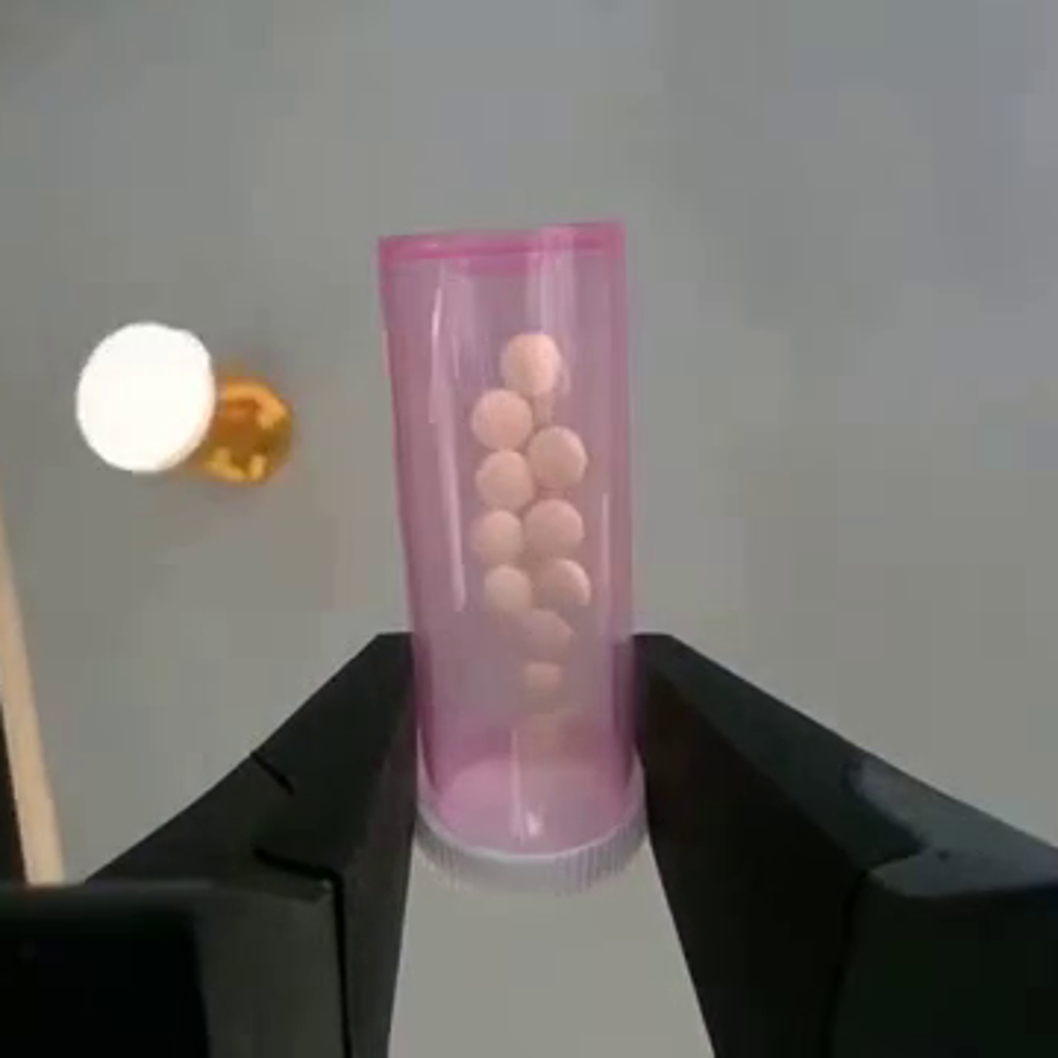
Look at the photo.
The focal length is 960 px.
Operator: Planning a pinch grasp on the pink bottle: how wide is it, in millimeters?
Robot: 21 mm
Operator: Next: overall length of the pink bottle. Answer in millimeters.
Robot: 63 mm
